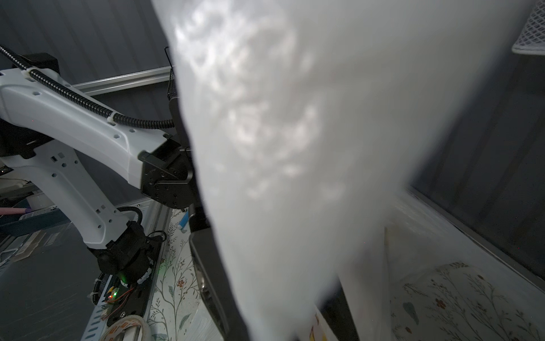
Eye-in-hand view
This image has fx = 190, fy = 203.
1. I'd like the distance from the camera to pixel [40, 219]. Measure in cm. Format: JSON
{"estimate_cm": 64.4}
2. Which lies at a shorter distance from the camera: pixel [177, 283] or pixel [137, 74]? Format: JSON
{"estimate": "pixel [177, 283]"}
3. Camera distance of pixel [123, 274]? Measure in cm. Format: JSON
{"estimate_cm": 41.6}
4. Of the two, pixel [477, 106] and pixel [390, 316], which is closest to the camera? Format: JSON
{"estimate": "pixel [390, 316]"}
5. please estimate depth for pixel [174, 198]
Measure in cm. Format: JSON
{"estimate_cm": 21.4}
